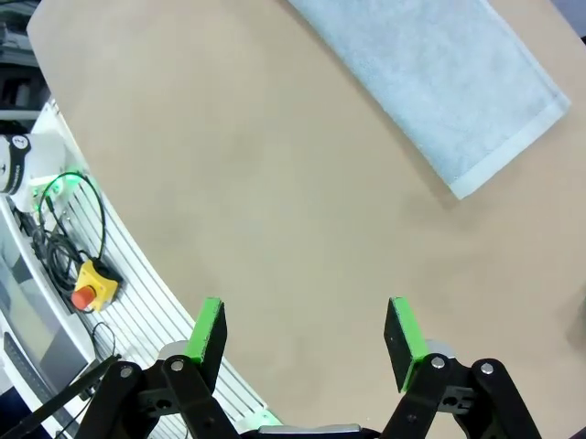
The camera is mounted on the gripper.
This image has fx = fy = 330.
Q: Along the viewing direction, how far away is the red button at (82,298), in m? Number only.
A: 0.525
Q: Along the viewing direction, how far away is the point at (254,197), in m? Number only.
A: 0.356
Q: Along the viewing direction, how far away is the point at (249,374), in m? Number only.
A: 0.401
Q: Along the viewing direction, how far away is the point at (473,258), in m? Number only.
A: 0.307
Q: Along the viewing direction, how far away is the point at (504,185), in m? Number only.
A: 0.287
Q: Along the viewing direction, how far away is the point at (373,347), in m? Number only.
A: 0.351
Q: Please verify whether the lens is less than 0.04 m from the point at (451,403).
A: no
